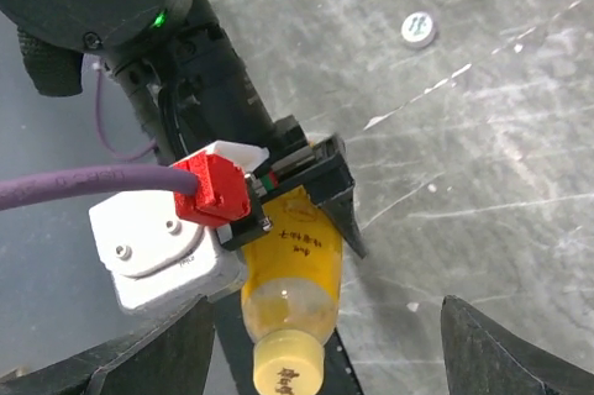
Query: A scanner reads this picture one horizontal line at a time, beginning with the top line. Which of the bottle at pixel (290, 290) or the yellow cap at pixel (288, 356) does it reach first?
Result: The bottle
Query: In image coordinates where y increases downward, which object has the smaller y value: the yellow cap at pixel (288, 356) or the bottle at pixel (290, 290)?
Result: The bottle
